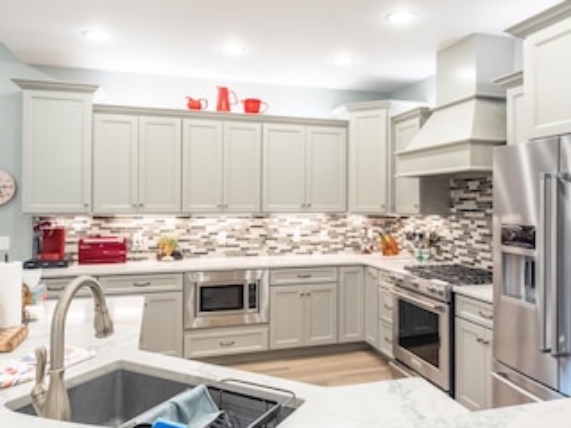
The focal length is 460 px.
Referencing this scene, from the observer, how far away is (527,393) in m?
2.23

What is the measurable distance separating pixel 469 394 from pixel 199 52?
321 cm

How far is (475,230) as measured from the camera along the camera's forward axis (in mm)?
3710

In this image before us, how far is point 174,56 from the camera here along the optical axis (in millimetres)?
3876

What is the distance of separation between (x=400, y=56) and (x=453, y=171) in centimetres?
114

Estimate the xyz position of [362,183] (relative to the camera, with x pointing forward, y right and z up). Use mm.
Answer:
(4568, 793, 319)

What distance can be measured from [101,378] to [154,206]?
2.75m

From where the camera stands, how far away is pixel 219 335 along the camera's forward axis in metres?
4.08

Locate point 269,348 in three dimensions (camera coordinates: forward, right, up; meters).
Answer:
(4.18, -0.13, -1.19)

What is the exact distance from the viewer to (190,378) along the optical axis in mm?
1471

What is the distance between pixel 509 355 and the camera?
7.67ft

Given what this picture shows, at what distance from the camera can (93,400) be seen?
5.14 feet

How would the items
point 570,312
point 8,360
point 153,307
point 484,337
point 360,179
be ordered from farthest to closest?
point 360,179 → point 153,307 → point 484,337 → point 570,312 → point 8,360

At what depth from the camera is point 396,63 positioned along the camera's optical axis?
394 cm

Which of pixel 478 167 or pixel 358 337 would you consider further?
pixel 358 337

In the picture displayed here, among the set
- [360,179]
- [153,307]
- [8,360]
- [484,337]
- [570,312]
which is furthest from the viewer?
[360,179]

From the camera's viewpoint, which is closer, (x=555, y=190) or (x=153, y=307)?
(x=555, y=190)

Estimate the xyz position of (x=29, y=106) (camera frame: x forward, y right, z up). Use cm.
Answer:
(386, -209, 90)

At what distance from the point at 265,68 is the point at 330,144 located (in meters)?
1.00

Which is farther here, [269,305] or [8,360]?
[269,305]

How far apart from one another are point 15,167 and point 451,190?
12.5 ft

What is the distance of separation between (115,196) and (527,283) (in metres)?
3.32

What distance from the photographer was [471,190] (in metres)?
3.79
